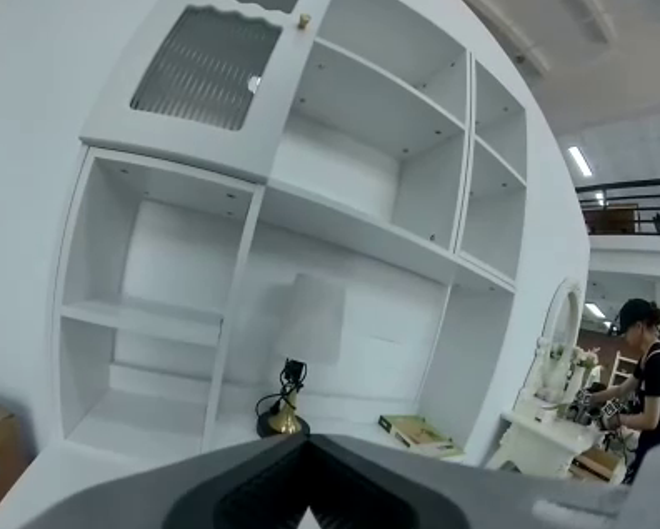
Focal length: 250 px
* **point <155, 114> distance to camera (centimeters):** 29.9
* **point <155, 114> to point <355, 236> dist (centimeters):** 42.9
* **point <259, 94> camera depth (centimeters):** 35.9
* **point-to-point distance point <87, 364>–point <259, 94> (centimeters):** 57.0
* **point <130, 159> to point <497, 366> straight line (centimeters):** 92.6
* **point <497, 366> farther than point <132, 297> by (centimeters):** 13.9
